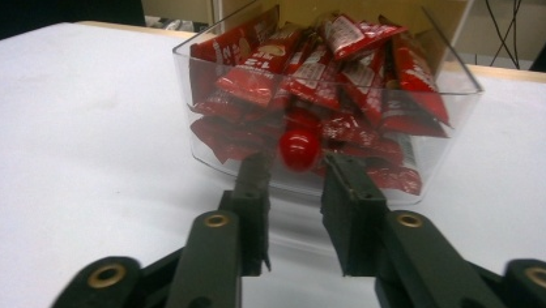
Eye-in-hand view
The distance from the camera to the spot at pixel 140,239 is 0.14 meters.
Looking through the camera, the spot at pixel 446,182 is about 0.19 meters away.
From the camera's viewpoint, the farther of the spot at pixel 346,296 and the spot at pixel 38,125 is the spot at pixel 38,125.
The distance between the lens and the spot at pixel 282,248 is 0.14 meters.
